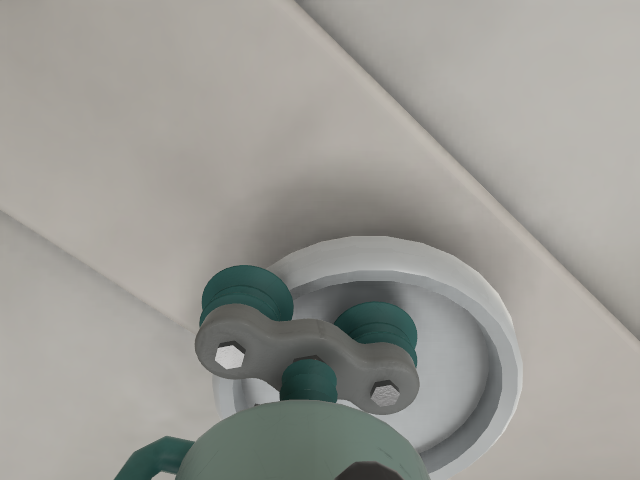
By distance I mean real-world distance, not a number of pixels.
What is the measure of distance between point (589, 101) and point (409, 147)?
0.089 meters

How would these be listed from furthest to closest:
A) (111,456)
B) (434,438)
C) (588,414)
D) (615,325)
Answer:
(111,456)
(588,414)
(615,325)
(434,438)

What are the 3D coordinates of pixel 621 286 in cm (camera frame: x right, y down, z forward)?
(17.0, 2.6, 19.8)

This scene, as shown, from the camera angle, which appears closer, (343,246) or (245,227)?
(343,246)

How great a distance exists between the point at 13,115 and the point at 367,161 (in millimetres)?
153

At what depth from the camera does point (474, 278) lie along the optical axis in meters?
0.131

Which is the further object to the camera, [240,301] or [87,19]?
[87,19]

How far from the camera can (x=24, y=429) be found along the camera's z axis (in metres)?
0.242

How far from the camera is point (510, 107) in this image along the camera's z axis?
163mm

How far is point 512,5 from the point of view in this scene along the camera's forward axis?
0.487ft

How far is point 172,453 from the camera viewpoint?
7.0cm

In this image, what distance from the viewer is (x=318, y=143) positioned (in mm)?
153

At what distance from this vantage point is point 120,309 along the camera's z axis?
0.675 ft

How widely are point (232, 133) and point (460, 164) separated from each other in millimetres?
110

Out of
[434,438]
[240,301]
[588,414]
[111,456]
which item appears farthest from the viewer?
[111,456]

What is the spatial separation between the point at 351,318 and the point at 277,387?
3.5 cm

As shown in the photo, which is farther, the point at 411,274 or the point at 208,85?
the point at 208,85

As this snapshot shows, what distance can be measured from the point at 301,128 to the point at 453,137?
0.244 feet

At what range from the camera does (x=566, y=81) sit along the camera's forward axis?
6.27 inches

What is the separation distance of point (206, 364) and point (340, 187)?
0.093 metres

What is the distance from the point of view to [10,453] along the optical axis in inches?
9.89

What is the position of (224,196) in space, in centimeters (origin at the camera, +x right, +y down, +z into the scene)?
(-4.4, -2.0, 16.2)

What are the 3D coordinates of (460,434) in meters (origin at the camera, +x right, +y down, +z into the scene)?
(0.065, 0.090, 0.161)
